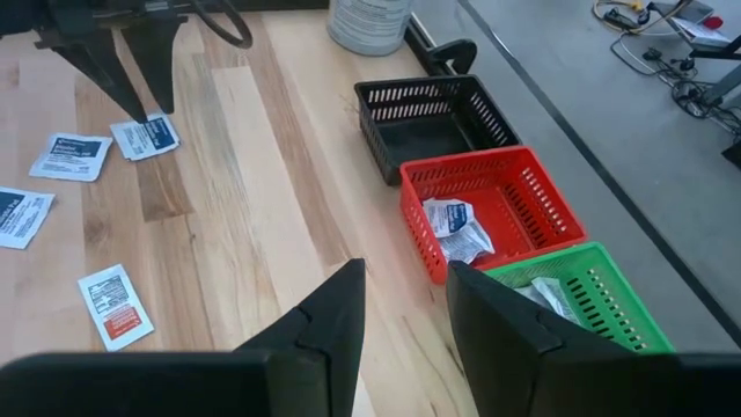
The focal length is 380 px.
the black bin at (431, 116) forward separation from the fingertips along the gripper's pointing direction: 375 millimeters
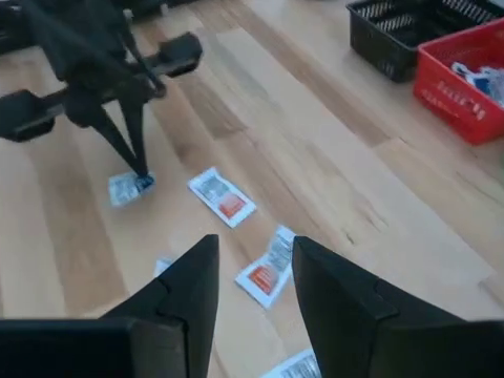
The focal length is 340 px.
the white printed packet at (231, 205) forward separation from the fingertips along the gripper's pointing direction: 188 millimeters
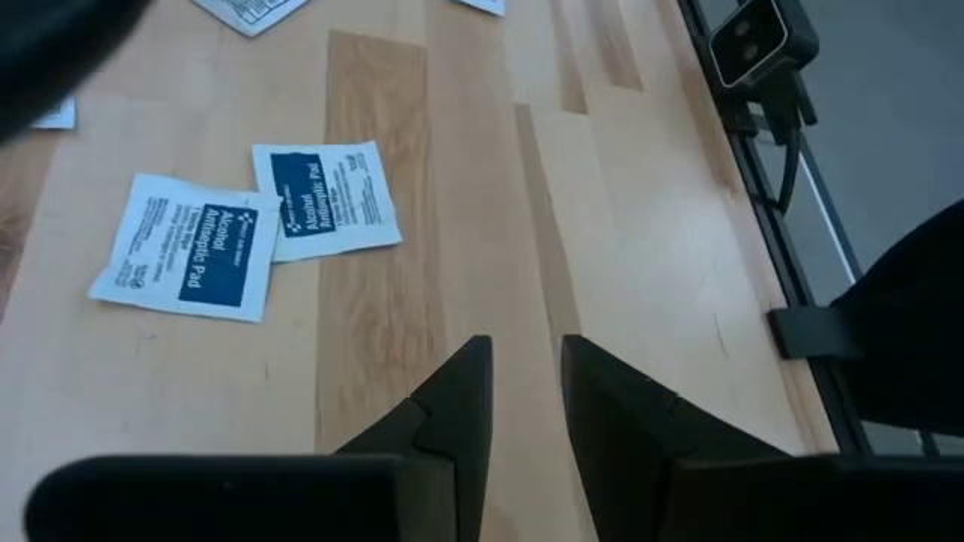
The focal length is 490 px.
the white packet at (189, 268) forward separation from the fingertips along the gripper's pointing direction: 56 millimeters
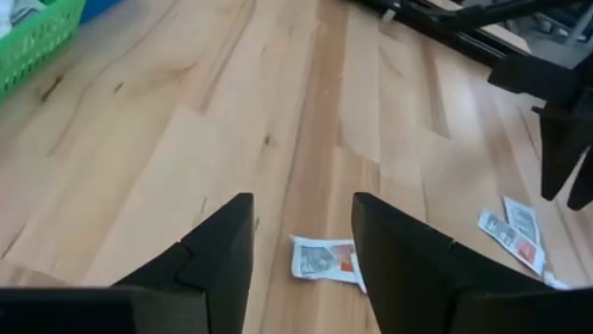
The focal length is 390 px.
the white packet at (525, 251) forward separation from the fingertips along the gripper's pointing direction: 191 millimeters
